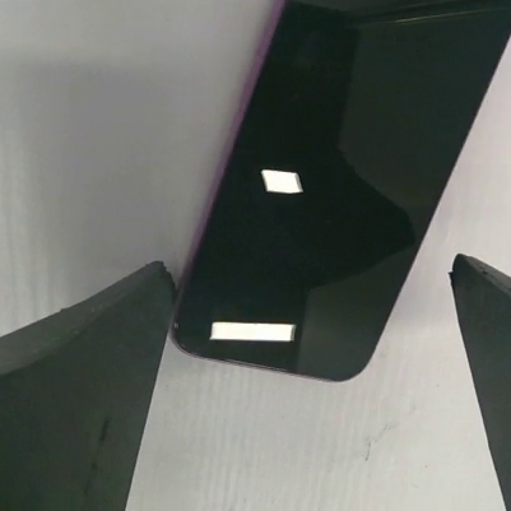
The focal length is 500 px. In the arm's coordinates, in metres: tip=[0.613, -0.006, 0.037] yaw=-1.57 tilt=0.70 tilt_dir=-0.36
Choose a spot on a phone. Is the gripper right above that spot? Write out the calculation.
Phone: pixel (398, 17)
Spot straight below the gripper: (301, 257)
Error right in the image ~ 0.028 m
Error up in the image ~ 0.074 m
Image right, in the arm's axes = (cos(yaw), sin(yaw)) = (cos(-1.57), sin(-1.57)) = (0.001, -1.000)
Image up, in the arm's axes = (-sin(yaw), cos(yaw)) = (1.000, 0.001)
Move = error right * image right + error up * image up = 0.028 * (0.001, -1.000) + 0.074 * (1.000, 0.001) = (0.074, -0.028) m
New position = tip + move = (0.613, -0.006) + (0.074, -0.028) = (0.687, -0.034) m
Distance to move = sqrt(0.074**2 + (-0.028)**2) = 0.079 m
Lined up (within 0.02 m)? 0.079 >= 0.02, so no
